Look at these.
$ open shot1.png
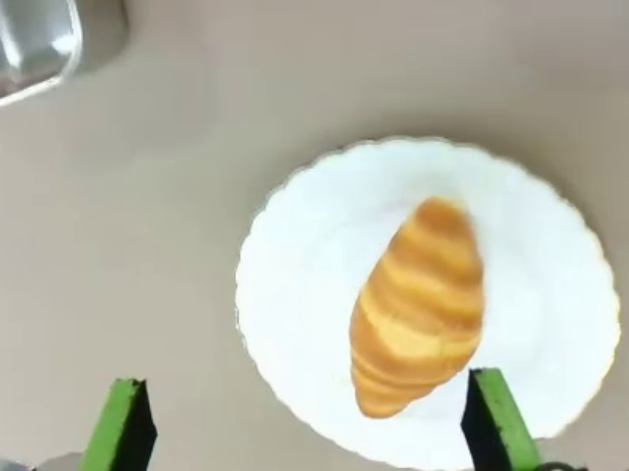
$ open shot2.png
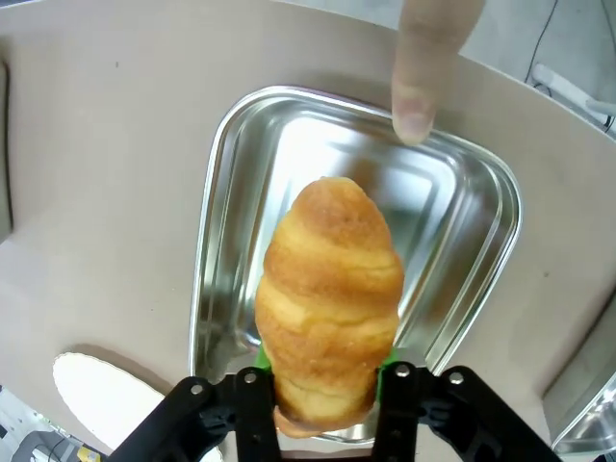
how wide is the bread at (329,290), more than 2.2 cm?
Yep
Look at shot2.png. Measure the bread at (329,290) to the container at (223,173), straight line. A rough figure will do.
Roughly 7 cm in a straight line.
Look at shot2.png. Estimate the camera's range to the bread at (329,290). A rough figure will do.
I'd say 10 cm.
